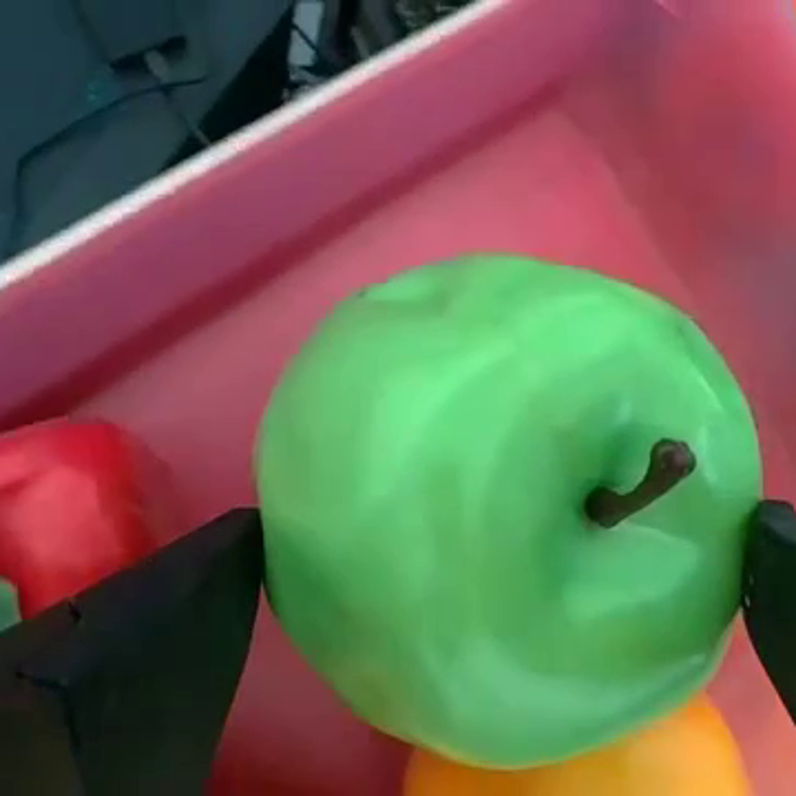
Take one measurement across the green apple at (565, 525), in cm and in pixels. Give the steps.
Real span ~ 6.4 cm
Endpoints: (264, 525), (746, 525)
Span in the image = 746 - 264 = 482 px
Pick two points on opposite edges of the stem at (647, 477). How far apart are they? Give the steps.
Real span ~ 1.4 cm
Endpoints: (590, 521), (689, 446)
Span in the image = sqrt((689 - 590)**2 + (521 - 446)**2) = 124 px
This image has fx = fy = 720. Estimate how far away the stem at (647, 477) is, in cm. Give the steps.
Distance from the camera = focal length * real span / span in the image = 720 * 1.4 / 124 = 8.1 cm
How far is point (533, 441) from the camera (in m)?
0.081
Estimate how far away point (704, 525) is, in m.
0.092
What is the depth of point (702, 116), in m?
0.176
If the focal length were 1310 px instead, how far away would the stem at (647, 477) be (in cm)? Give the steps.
Distance from the camera = focal length * real span / span in the image = 1310 * 1.4 / 124 = 14.8 cm
